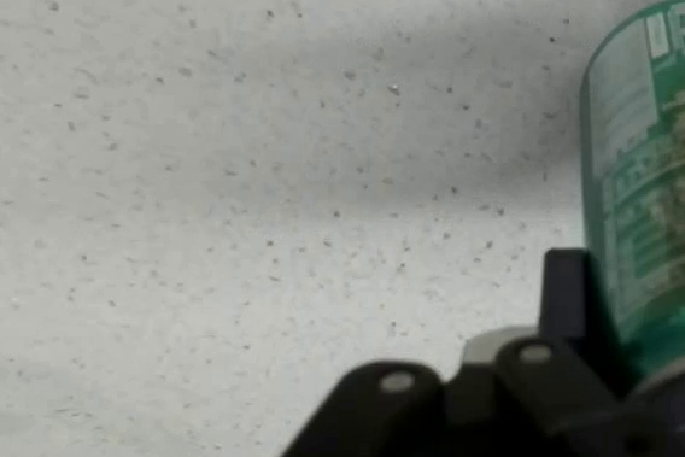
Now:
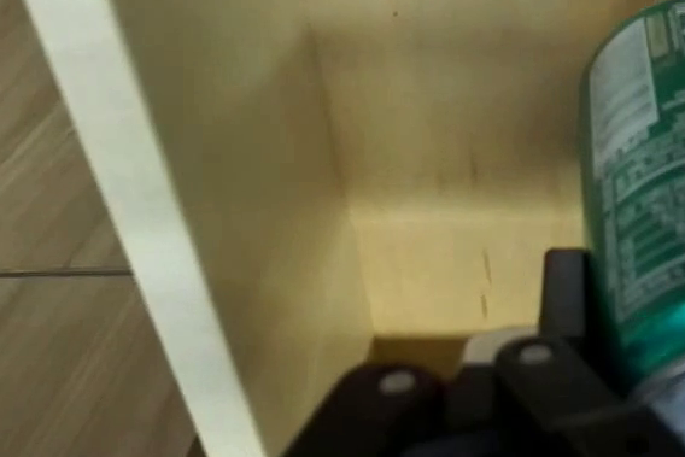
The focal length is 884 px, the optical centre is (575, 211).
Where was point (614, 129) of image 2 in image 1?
moved
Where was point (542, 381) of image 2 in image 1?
on the gripper
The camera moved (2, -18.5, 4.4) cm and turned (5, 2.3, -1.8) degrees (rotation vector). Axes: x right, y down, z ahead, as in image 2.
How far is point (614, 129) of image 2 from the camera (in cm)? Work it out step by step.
In image 1: it moved, so can't triangulate
Estimated depth ≈ 16.5 cm
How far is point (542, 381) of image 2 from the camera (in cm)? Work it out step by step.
In image 1: it moves with the camera, so can't triangulate
Estimated depth ≈ 11.7 cm
